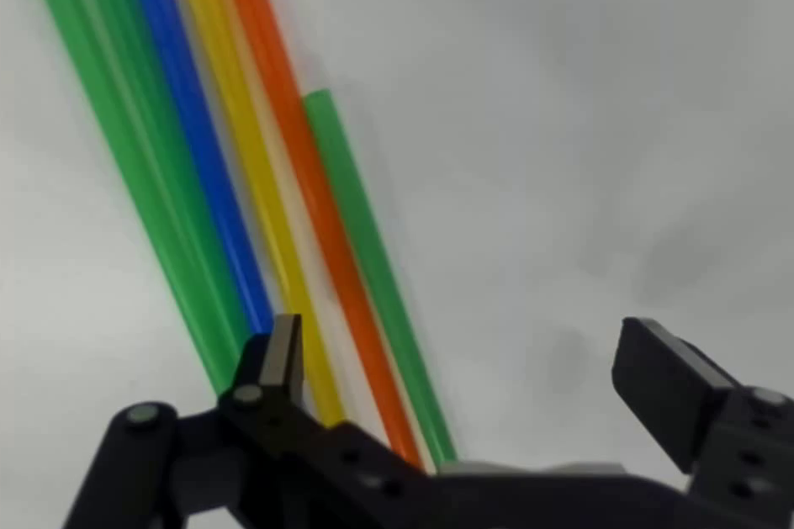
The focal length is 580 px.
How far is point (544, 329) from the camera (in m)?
0.175
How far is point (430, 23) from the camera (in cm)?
13.7
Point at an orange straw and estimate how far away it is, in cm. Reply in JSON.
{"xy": [262, 33], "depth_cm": 13.5}
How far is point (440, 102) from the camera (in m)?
0.145
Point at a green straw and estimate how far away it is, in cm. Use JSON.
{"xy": [128, 94], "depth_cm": 14.2}
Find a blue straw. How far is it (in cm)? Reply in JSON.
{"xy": [203, 128], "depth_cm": 14.4}
